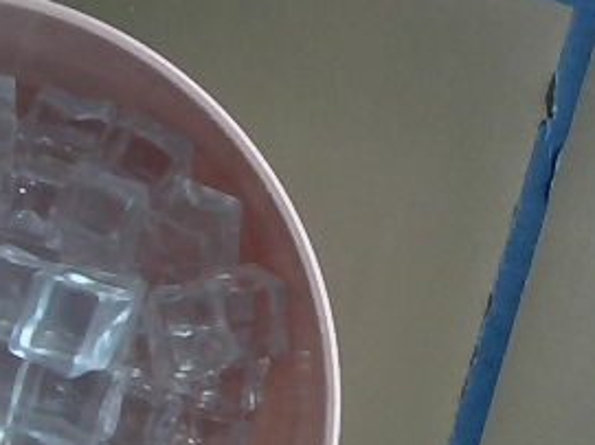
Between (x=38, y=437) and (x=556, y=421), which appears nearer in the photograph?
(x=38, y=437)

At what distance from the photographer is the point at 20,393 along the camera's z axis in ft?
0.97

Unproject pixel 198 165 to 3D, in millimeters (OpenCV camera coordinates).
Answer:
(-29, -17, 302)

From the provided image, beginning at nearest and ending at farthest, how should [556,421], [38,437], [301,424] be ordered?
[301,424], [38,437], [556,421]

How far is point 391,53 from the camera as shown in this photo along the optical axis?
34.2cm

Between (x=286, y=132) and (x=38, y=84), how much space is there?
0.271 feet

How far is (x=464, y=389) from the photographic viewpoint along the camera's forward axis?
0.34 metres

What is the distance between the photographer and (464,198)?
340mm

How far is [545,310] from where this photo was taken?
13.33 inches

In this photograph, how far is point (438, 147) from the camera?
0.34m

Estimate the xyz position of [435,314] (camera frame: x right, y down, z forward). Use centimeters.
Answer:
(4.7, 3.1, 34.1)

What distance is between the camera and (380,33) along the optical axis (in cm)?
34.2

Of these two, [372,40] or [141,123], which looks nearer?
[141,123]

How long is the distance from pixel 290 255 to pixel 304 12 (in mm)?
111

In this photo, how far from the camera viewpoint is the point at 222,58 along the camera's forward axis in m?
0.35

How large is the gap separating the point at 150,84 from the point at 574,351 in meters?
0.17

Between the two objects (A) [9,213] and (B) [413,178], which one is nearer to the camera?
(A) [9,213]

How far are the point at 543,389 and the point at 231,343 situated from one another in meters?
0.11

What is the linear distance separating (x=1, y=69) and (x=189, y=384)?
0.11 m

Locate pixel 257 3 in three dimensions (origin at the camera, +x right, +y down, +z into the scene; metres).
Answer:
(-0.013, -0.074, 0.345)

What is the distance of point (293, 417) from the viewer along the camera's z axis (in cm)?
28.2

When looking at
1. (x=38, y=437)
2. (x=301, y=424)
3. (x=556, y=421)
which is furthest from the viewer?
(x=556, y=421)

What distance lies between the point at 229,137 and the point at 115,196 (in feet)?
0.19
